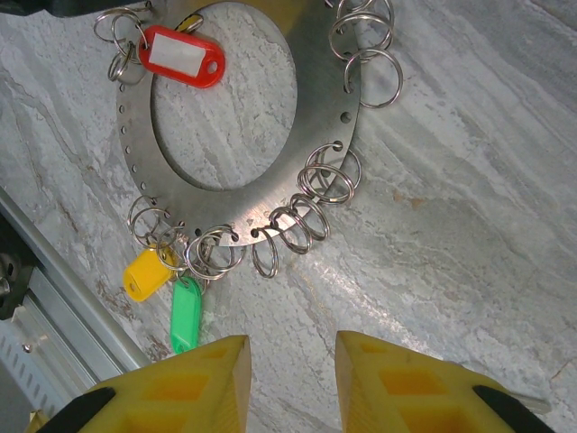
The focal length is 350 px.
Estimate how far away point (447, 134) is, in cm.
12.6
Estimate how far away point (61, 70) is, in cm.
22.1
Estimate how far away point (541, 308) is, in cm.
11.9
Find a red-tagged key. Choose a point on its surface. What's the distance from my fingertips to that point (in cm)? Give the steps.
Where the fingertips would meet: at (293, 350), depth ~ 9.3 cm
Red-tagged key: at (183, 58), depth ~ 17.2 cm
Ahead = object depth - fingertip depth = 17.2 - 9.3 = 7.9 cm
Right of the fingertips ~ -5.3 cm
Down from the fingertips ~ -11.3 cm
Straight-line distance = sqrt(ahead**2 + right**2 + down**2) = sqrt(7.9**2 + (-5.3)**2 + (-11.3)**2) = 14.8 cm
